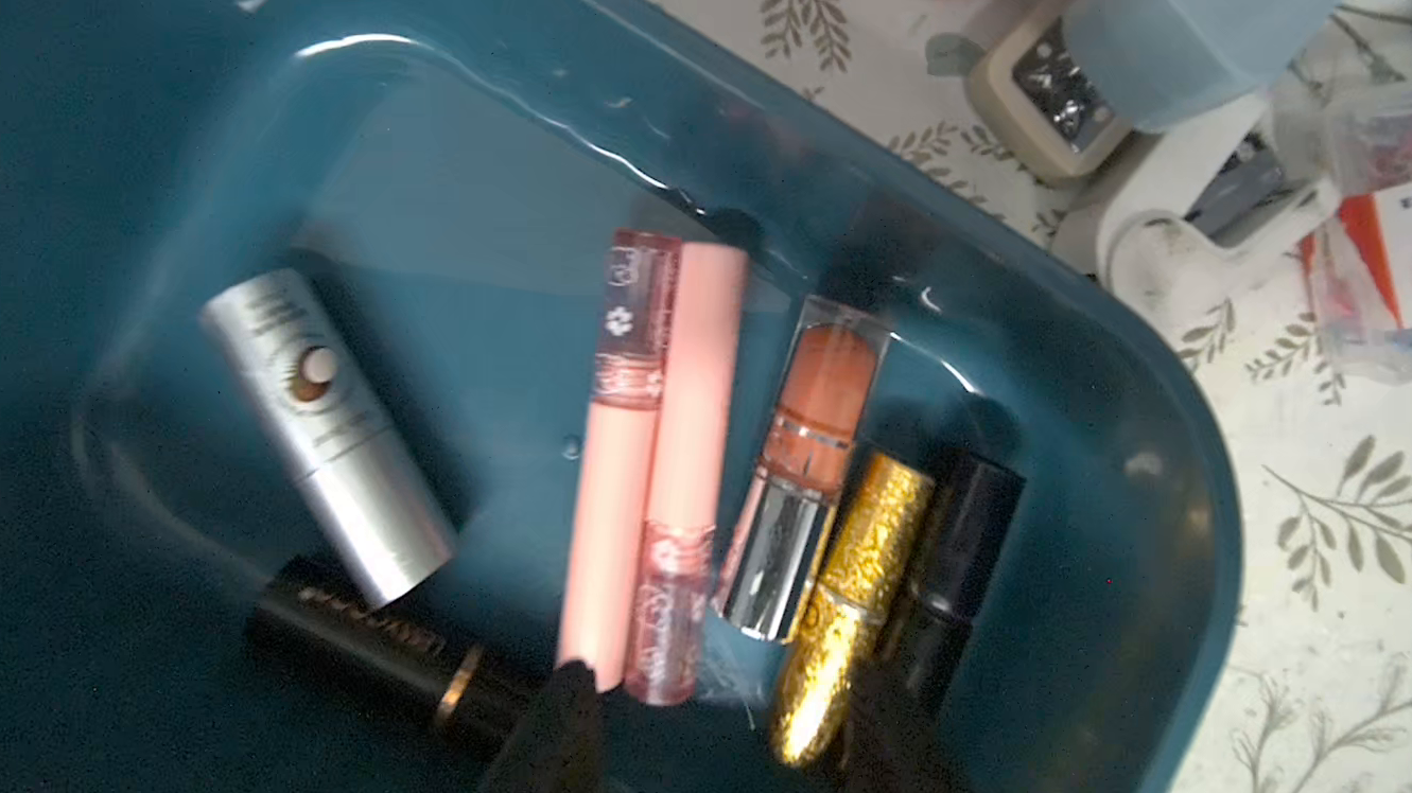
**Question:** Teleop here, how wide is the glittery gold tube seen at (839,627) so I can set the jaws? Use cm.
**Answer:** 2 centimetres.

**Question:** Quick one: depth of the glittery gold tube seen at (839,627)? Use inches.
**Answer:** 7 inches.

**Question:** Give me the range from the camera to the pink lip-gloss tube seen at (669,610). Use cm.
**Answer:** 17 centimetres.

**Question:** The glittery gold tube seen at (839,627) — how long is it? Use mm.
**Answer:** 73 millimetres.

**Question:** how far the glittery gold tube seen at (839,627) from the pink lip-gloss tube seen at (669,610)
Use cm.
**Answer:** 4 centimetres.

